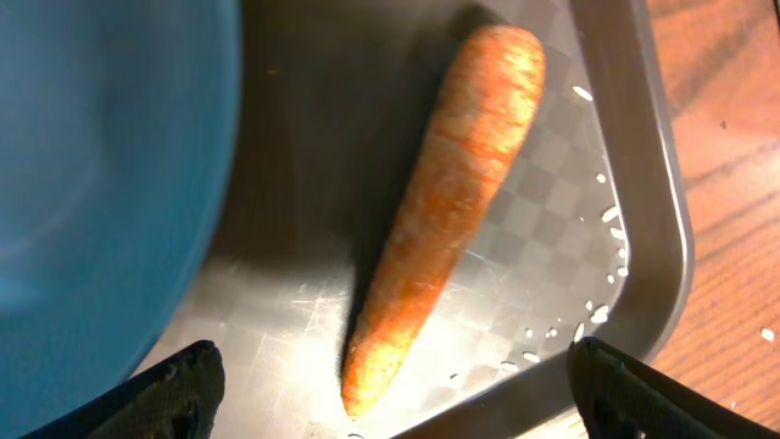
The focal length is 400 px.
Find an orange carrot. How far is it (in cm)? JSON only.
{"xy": [494, 83], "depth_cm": 10.2}
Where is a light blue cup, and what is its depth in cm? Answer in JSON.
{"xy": [120, 68], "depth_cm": 10.9}
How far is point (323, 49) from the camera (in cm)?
11.9
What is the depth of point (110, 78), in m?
0.109
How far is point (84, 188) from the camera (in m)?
0.113
